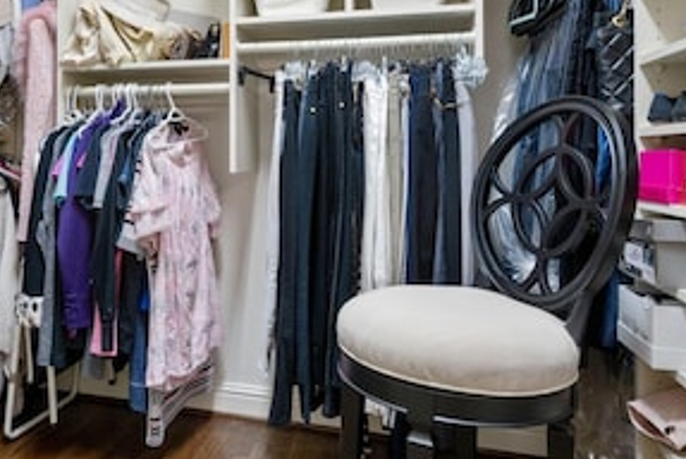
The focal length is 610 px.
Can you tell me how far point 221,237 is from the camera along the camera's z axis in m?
2.30

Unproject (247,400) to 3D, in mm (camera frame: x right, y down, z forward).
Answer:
(-382, 625, 2336)

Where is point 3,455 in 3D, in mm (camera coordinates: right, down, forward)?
(-1110, 735, 1887)

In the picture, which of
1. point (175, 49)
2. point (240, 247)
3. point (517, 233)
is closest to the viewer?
point (517, 233)

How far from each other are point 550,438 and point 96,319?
1227 mm

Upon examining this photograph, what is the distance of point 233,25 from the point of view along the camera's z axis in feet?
6.06

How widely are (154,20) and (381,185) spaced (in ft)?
3.17

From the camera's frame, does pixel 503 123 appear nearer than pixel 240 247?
Yes

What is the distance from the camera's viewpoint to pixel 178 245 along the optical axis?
184 cm

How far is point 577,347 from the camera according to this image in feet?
4.18

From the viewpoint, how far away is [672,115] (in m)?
1.47

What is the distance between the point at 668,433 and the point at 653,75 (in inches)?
31.2

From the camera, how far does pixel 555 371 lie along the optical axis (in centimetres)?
118

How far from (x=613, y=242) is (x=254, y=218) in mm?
1307

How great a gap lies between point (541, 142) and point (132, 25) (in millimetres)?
1293

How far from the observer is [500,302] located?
1.39 meters

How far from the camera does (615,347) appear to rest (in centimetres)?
184

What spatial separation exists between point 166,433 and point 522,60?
168 centimetres

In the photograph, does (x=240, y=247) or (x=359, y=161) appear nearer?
(x=359, y=161)

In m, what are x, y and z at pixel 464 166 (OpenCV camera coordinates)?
(0.31, -0.19, 1.76)

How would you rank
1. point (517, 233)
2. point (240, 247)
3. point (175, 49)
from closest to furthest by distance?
1. point (517, 233)
2. point (175, 49)
3. point (240, 247)

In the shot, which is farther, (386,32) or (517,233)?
(386,32)

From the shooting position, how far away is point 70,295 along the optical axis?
70.4 inches
